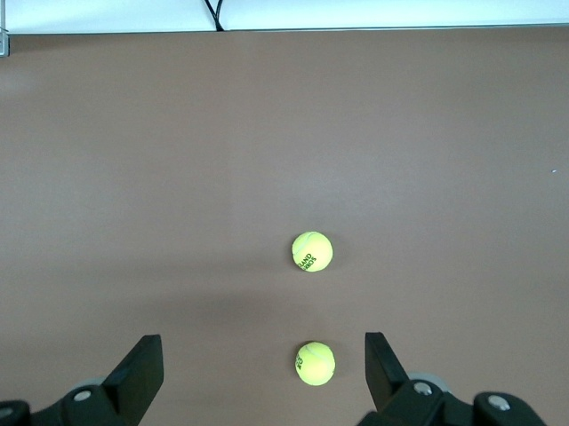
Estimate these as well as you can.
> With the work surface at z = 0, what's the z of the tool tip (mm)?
450 mm
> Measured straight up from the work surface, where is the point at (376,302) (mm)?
0 mm
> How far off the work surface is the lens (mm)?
614 mm
